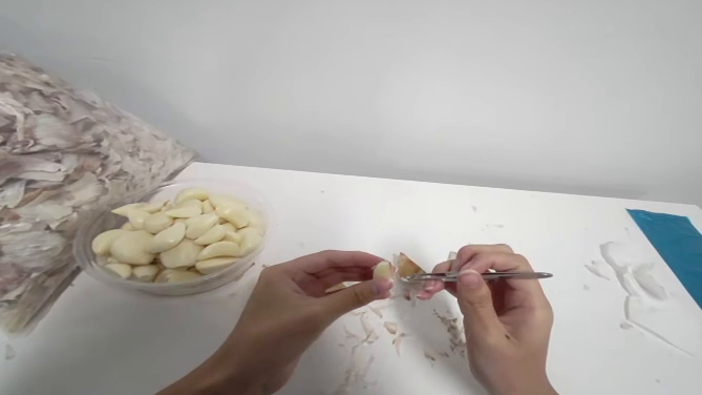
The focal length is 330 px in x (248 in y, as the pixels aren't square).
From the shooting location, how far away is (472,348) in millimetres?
198

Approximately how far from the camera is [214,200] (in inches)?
12.91

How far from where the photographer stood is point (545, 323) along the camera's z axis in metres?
0.19

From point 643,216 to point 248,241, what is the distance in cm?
57.1

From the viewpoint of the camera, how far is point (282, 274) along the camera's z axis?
0.24m

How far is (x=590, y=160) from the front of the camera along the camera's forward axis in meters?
0.80

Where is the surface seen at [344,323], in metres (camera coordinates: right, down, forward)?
(-0.003, 0.144, 0.307)

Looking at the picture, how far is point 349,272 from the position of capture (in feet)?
0.85

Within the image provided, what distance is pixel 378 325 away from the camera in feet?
1.01

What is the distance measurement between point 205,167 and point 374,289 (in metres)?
0.32

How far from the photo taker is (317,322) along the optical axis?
0.21 meters

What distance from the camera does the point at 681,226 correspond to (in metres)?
0.47

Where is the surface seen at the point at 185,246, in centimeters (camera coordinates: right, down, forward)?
(-12.3, 4.7, 27.5)

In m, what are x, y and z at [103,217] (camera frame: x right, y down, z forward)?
(-0.202, 0.019, 0.308)
